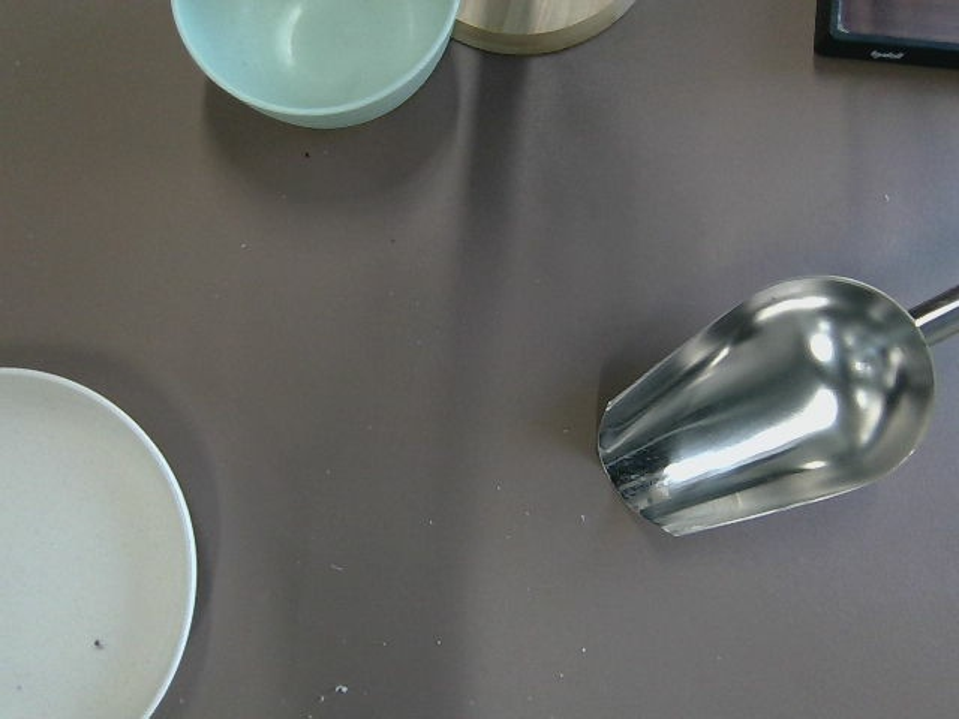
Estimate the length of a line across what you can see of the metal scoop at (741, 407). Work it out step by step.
Physical span ≈ 15.1 cm
Edges: (598, 447), (930, 355)
Span in the image = √((930 - 598)² + (447 - 355)²) = 345 px
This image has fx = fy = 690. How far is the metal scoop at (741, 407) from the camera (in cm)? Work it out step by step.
Depth = focal length · physical span / span in the image = 690 · 15.1 / 345 = 30.2 cm
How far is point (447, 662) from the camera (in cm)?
33.8
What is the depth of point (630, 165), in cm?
36.2
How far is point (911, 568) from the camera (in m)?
0.336
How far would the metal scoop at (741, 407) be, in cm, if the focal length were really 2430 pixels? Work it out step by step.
Depth = focal length · physical span / span in the image = 2430 · 15.1 / 345 = 106.4 cm
